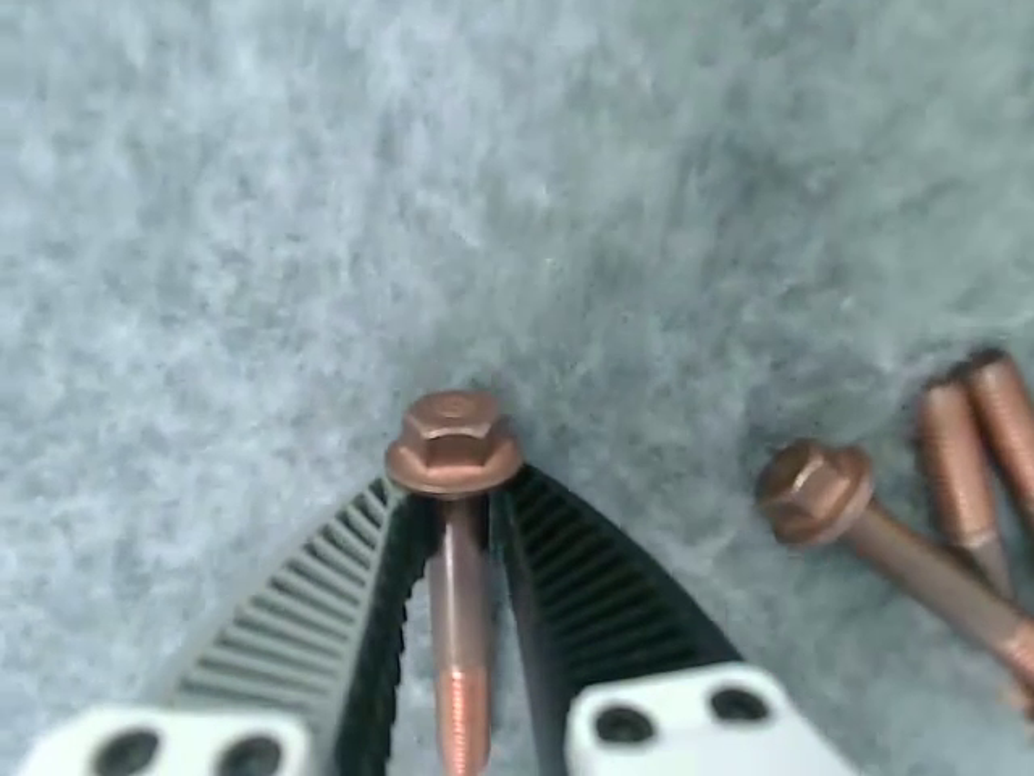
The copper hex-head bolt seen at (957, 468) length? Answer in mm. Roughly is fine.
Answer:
35 millimeters
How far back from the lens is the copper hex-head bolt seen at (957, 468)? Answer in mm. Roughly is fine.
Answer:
127 millimeters
